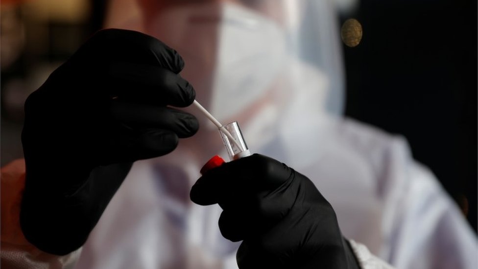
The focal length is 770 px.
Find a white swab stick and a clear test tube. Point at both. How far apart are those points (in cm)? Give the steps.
White swab stick: pixel (216, 123), depth: about 61.4 cm
Clear test tube: pixel (235, 144), depth: about 62.4 cm
Difference across the image: about 2.3 cm
Depth difference = 62.4 - 61.4 = 1.0 cm
Total distance = sqrt(difference across the image^2 + depth difference^2) = sqrt(2.3^2 + 1.0^2) = 2.5 cm
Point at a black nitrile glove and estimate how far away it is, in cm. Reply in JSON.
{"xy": [98, 131], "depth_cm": 60.8}
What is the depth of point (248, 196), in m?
0.60
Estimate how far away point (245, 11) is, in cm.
87.5
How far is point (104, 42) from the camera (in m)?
0.60
